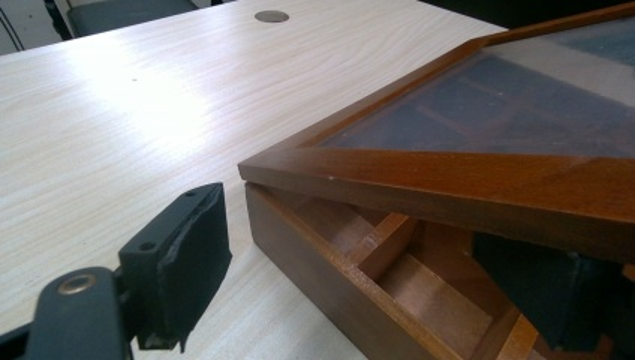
What's the camera's distance to the lid at (x=450, y=180)? Reply in plain English. Answer: The depth is 8.3 cm.
What's the camera's distance to the box at (x=322, y=276)? Reply in plain English. Answer: The depth is 14.9 cm.
What's the camera's distance to point (x=102, y=80)? Reply in plain English. Answer: The depth is 32.1 cm.
What's the camera's distance to point (x=165, y=306)? Reply in plain English. Answer: The depth is 6.5 cm.
What's the camera's distance to point (x=71, y=81)? Reply in plain English. Answer: The depth is 31.6 cm.
What's the camera's distance to point (x=292, y=213)? Reply in plain English. Answer: The depth is 15.3 cm.
Estimate depth: point (x=18, y=306). Reply in plain English. Answer: About 16.7 cm from the camera.
